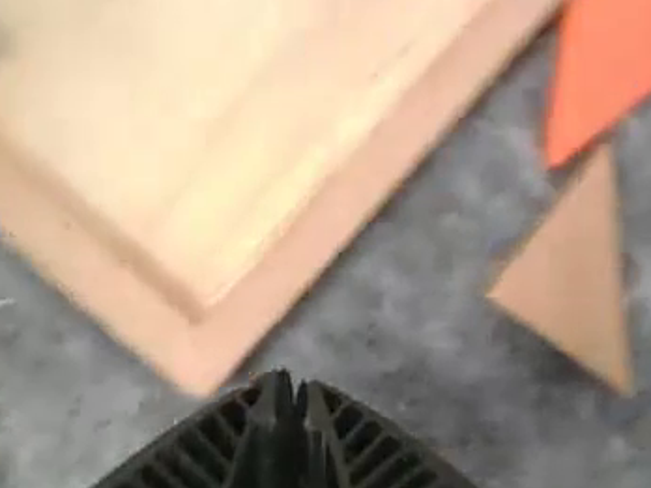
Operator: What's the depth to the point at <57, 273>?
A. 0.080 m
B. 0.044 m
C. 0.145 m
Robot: C
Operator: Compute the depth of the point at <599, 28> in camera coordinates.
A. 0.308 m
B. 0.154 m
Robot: B
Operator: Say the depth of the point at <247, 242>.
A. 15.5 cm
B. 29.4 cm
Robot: A
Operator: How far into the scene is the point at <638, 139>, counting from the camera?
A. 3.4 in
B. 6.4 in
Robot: B
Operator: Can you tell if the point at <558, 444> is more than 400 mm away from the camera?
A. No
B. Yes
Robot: A
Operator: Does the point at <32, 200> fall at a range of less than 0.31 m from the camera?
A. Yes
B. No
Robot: A
